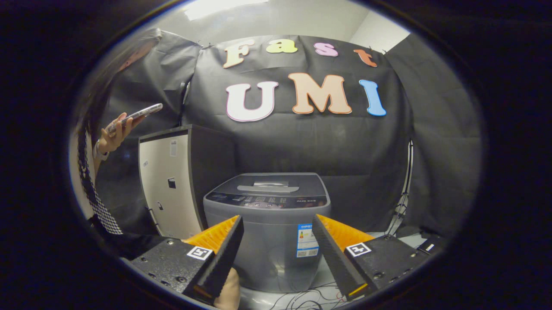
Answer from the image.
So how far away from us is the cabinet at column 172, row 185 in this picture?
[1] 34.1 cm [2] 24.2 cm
1
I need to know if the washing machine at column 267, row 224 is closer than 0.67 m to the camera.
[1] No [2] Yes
2
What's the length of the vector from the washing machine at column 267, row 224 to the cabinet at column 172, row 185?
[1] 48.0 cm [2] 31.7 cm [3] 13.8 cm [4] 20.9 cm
2
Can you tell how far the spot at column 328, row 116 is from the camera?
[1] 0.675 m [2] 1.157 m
1
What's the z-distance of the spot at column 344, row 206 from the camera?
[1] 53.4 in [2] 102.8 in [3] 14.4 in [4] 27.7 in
4
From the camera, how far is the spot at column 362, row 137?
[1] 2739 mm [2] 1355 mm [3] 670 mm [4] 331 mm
3
